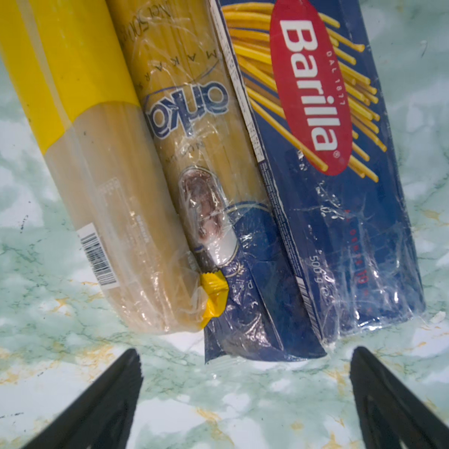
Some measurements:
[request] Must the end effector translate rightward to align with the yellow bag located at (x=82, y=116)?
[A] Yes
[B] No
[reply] B
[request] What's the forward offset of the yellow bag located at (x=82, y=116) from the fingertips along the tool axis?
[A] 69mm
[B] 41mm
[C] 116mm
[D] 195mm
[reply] A
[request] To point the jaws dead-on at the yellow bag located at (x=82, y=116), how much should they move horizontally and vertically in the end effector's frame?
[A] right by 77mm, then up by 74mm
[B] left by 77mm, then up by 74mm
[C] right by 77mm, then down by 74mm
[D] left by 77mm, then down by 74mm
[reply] B
